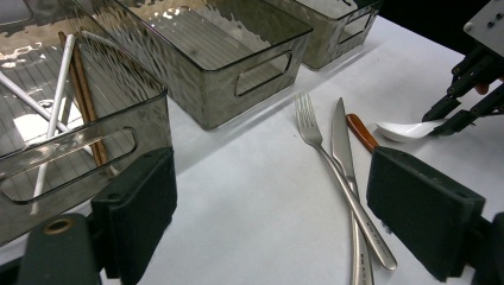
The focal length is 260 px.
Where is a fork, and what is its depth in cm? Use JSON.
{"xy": [304, 114], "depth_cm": 31.0}
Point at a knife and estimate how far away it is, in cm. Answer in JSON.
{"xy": [340, 139], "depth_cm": 28.7}
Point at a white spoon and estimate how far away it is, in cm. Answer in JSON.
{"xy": [401, 133], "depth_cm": 29.3}
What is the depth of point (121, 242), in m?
0.06
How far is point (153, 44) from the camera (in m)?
0.26
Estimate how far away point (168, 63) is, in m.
0.26
